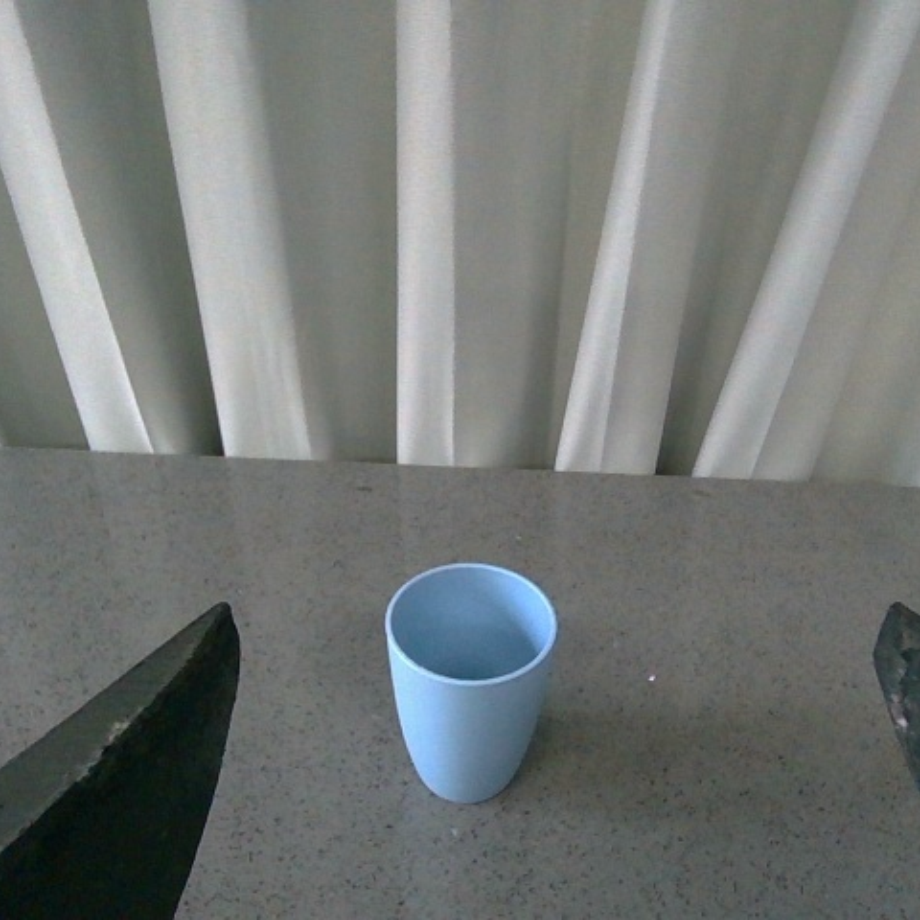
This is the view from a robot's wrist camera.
(1) How far off is the blue cup located at (468, 623) from the hand's fingertips? Use a full sentence.
Solution: From the end effector fingertips to the blue cup located at (468, 623) it is 11.9 inches.
